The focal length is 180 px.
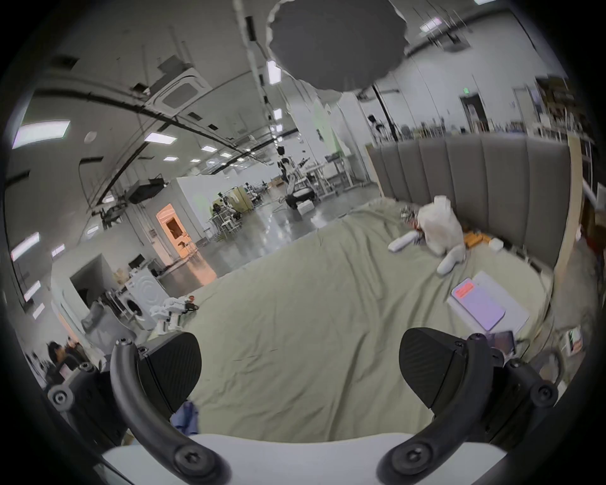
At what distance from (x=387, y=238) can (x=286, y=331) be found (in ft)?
1.816

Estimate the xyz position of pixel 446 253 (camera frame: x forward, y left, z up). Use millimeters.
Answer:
(483, -484, -34)

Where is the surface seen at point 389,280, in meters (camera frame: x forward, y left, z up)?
(0.528, -0.278, -0.120)

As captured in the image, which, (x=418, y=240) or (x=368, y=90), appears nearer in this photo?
(x=418, y=240)

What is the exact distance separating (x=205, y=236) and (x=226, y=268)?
14.570 ft

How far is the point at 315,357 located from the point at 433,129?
1026.3cm

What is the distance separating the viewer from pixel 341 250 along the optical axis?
32.32 inches

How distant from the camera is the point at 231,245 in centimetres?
432.3

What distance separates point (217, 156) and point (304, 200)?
5.149 meters

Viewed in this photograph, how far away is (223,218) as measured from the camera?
6.168m

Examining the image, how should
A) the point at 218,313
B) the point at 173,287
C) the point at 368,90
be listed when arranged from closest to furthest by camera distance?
the point at 218,313, the point at 173,287, the point at 368,90

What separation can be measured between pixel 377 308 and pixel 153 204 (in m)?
8.699

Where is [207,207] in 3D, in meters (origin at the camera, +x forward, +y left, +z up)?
(6.756, 4.034, 1.484)

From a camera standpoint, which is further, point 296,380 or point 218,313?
point 218,313

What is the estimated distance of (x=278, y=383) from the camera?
0.376 m

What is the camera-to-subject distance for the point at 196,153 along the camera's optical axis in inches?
241.69

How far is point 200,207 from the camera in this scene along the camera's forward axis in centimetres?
644.7

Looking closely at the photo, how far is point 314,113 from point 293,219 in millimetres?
2742

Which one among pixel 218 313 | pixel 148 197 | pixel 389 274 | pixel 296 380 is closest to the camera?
pixel 296 380

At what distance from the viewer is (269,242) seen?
312.3 cm

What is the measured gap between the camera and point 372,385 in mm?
283

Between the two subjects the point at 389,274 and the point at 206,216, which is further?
the point at 206,216

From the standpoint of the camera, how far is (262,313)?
2.212ft
